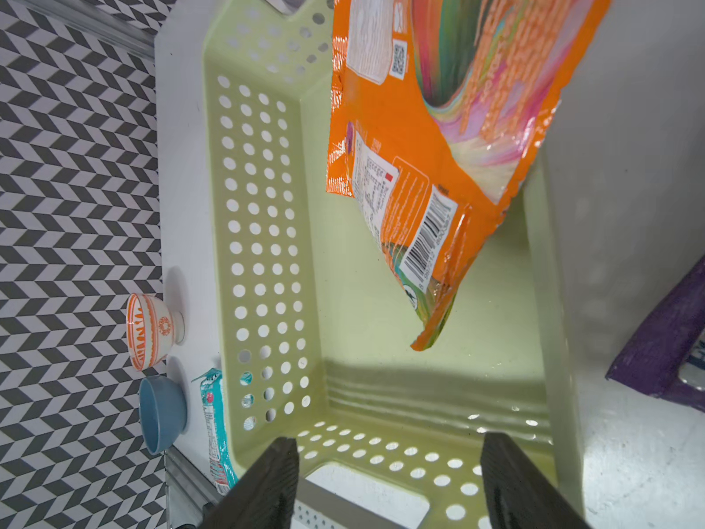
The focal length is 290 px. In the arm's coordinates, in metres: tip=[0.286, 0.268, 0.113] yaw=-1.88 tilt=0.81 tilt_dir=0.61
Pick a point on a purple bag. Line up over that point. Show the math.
Purple bag: at (694, 359)
Spot straight below the gripper: (479, 369)
Offset right in the image: about 0.084 m
Offset up in the image: about 0.022 m
Image right, in the arm's axes = (cos(yaw), sin(yaw)) = (cos(-1.88), sin(-1.88)) = (-0.304, -0.953)
Image up, in the arm's axes = (-sin(yaw), cos(yaw)) = (0.953, -0.304)
Move = offset right * image right + offset up * image up = 0.084 * (-0.304, -0.953) + 0.022 * (0.953, -0.304) = (-0.005, -0.087) m
Target = tip + move = (0.286, 0.268) + (-0.005, -0.087) = (0.281, 0.181) m
Distance to move = sqrt((-0.005)^2 + (-0.087)^2) = 0.087 m
Already lined up (within 0.02 m)? 0.087 >= 0.02, so no
